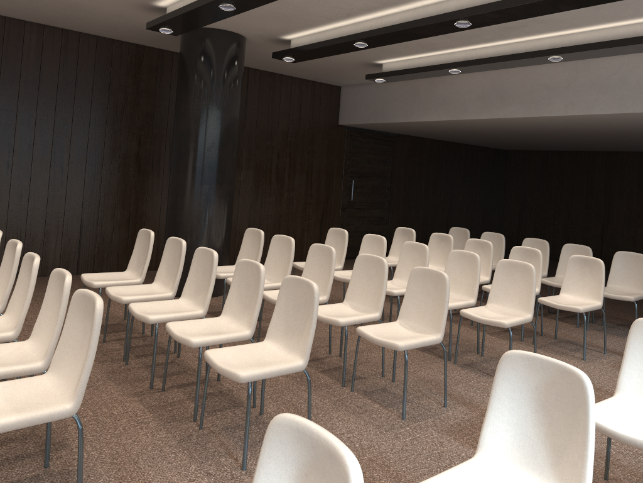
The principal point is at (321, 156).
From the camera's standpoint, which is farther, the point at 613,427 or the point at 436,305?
the point at 436,305

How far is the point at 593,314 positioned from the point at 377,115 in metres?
4.37

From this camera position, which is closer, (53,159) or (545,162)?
(53,159)

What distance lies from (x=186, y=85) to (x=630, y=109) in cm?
506

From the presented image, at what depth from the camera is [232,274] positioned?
5.53 m

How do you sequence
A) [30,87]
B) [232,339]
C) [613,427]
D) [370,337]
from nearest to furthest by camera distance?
[613,427] → [232,339] → [370,337] → [30,87]

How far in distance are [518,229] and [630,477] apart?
10.4 m

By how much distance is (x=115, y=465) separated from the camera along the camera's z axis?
2.76m

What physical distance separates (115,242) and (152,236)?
9.21 feet

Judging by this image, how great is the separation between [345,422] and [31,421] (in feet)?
6.18

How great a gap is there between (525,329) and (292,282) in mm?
3769

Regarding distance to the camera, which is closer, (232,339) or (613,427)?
(613,427)

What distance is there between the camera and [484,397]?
400 centimetres

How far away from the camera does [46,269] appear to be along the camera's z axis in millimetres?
6951

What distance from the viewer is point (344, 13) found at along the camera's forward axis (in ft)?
18.1

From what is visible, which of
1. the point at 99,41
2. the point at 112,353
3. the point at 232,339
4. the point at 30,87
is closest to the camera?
the point at 232,339

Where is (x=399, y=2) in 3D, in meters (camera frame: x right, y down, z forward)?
(0.71, -1.41, 5.05)

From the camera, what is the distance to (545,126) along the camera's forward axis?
792 centimetres

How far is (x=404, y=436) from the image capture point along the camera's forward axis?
10.8 ft

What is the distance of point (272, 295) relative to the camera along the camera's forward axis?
474 centimetres

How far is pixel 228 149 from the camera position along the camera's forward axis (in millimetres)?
6587

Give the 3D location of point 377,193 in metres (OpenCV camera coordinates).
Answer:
(1.08, 0.72, 10.69)

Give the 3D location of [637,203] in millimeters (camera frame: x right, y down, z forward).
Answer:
(6338, 942, 11032)
